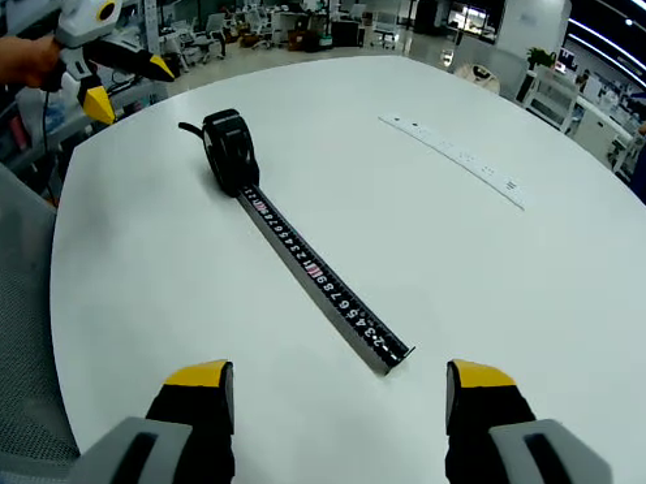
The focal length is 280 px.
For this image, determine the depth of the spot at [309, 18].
The camera is 357.6 cm from the spot at [309, 18].
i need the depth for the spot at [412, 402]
About 17.3 cm.
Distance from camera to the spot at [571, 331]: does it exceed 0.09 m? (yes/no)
yes
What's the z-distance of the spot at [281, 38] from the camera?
Depth: 391.3 cm.
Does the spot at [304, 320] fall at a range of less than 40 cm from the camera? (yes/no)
yes
